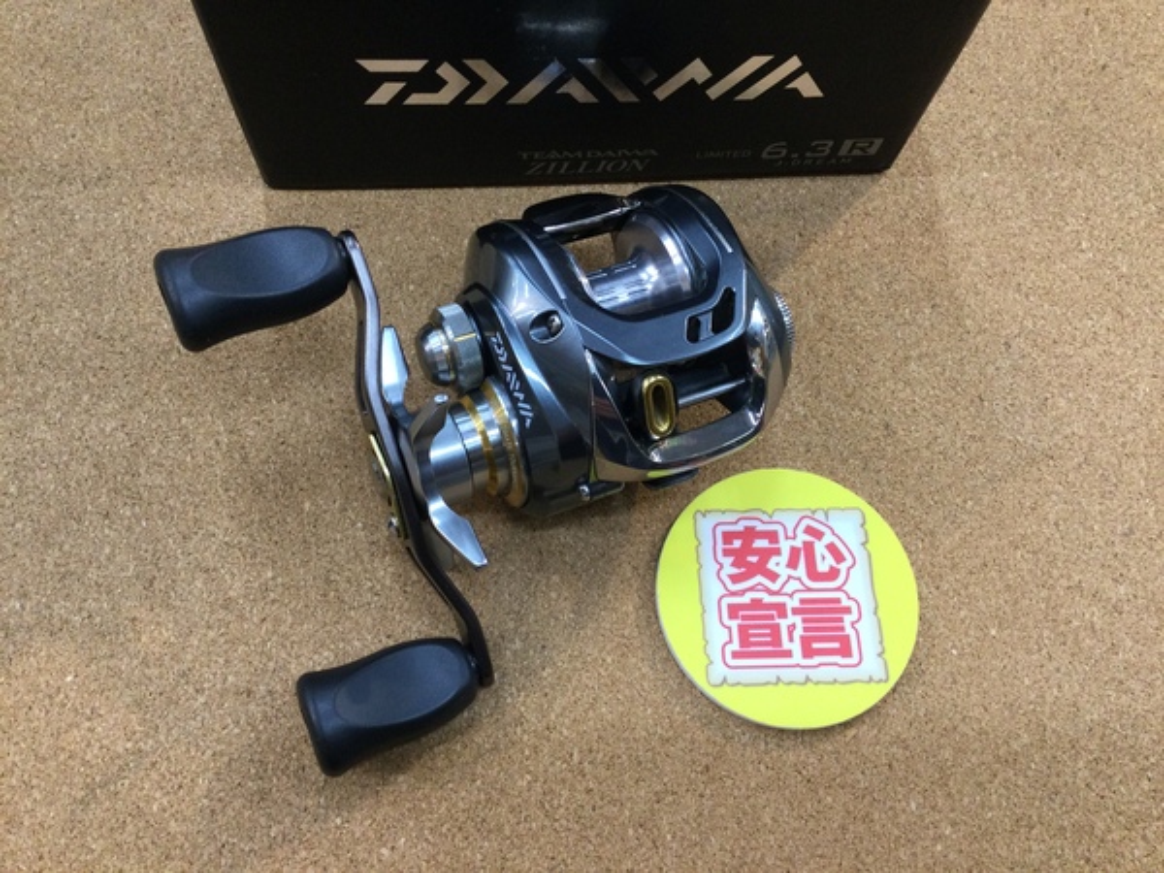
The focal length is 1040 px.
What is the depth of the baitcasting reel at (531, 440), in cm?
22.0
